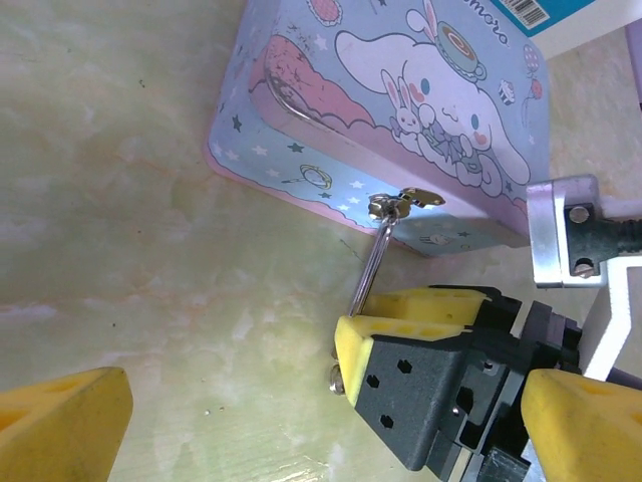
Point (517, 34) or point (402, 37): which one is nearer the camera? Answer in JSON. -> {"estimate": "point (402, 37)"}
Could you estimate how far point (251, 102) is from the camera? In centimetres, please. No need to be exact. Answer in JSON. -> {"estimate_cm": 14}
Which is the far one, point (307, 205) or point (43, 362)? Answer in JSON. -> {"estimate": "point (307, 205)"}
point (170, 115) or point (32, 300) nearer to camera
Answer in JSON. -> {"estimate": "point (32, 300)"}
how far between point (170, 115) and point (517, 34)
In centimetres, please. No need to be exact. Answer in JSON. -> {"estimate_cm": 20}
Point (32, 300) and point (307, 205): distance? In centimetres, please. No need to be exact. Answer in JSON. -> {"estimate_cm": 13}
